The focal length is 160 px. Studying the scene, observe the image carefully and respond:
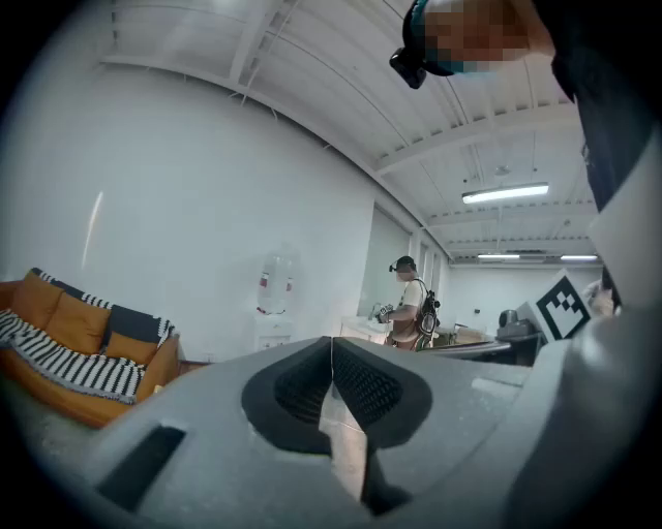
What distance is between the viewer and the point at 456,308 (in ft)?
13.792

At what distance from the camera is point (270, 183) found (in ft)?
4.196

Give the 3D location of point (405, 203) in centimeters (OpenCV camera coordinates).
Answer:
(132.1, -104.4, 252.4)

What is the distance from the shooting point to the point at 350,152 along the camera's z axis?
5.504 feet

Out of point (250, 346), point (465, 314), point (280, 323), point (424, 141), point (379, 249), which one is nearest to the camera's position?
point (280, 323)

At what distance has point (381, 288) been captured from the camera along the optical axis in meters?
2.527

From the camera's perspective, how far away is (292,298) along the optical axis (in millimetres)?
1407

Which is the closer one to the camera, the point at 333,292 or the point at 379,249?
the point at 333,292

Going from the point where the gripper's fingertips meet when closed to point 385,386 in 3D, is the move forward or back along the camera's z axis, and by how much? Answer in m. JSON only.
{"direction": "back", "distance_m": 0.057}

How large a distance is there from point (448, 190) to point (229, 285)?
327.3cm

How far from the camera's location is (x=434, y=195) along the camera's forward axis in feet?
7.882

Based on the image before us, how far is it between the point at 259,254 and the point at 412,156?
6.575 feet

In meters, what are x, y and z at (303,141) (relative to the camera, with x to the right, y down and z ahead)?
(-0.311, -1.352, 1.477)

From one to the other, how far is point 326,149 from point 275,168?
77.5 cm

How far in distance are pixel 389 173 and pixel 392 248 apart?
132.8 cm

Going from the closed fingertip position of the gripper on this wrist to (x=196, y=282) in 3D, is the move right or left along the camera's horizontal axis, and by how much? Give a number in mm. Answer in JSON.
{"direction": "left", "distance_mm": 1004}

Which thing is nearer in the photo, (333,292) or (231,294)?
(231,294)

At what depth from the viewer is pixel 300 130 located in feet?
4.765

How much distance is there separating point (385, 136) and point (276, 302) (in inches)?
84.42

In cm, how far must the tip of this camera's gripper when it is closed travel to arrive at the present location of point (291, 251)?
113.2

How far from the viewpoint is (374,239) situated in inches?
96.16

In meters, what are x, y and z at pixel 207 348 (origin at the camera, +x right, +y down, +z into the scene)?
(-0.976, 0.688, 0.945)

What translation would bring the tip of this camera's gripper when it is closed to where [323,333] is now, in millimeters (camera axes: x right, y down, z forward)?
(-97, 729, 1503)

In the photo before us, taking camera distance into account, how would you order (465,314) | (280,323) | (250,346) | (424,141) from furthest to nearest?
(465,314) → (424,141) → (250,346) → (280,323)

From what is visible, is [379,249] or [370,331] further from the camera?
[379,249]

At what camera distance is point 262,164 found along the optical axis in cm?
122.2

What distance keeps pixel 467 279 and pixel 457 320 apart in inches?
54.76
